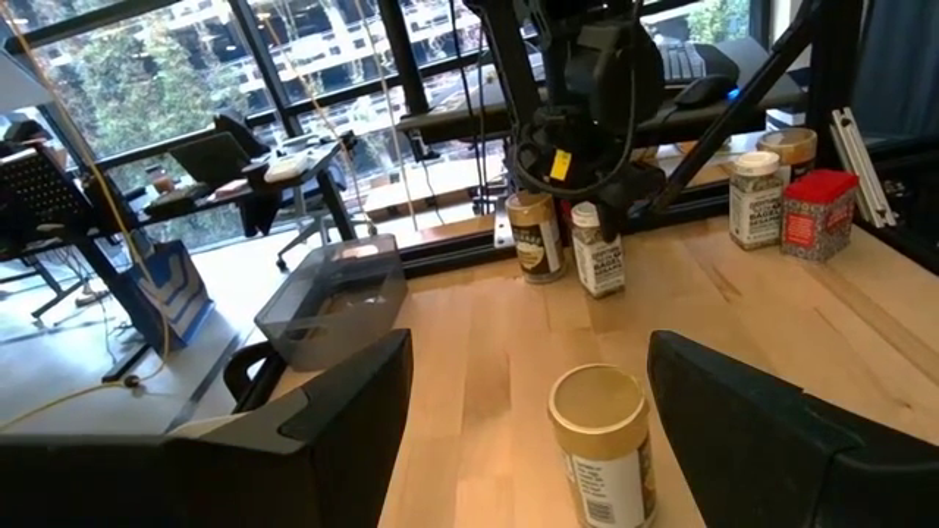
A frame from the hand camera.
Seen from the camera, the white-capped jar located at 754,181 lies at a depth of 52 centimeters.
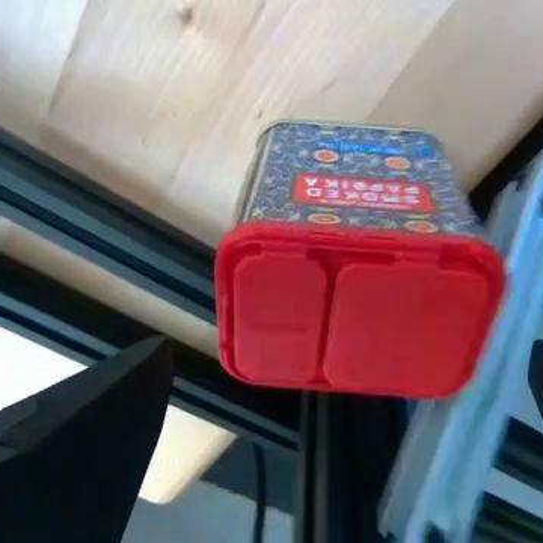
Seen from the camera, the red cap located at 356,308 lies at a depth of 12 centimeters.
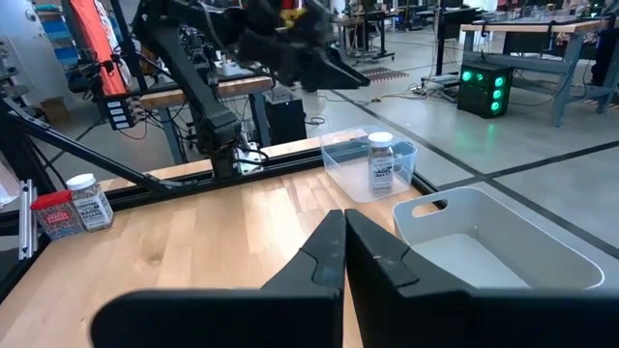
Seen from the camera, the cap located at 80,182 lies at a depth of 57 centimeters.
